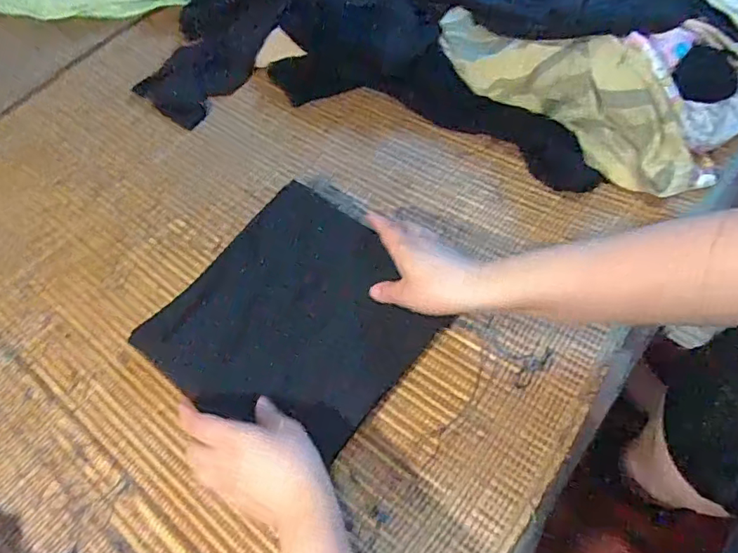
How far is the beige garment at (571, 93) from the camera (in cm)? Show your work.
Opposite edges: (450, 11), (710, 182)
Real size ≈ 31.5 cm
Size in the image = √((710 − 450)² + (182 − 11)²) = 311 px
Focal length ≈ 500 px
Distance = focal length × real size / size in the image = 500 × 31.5 / 311 = 50.6 cm
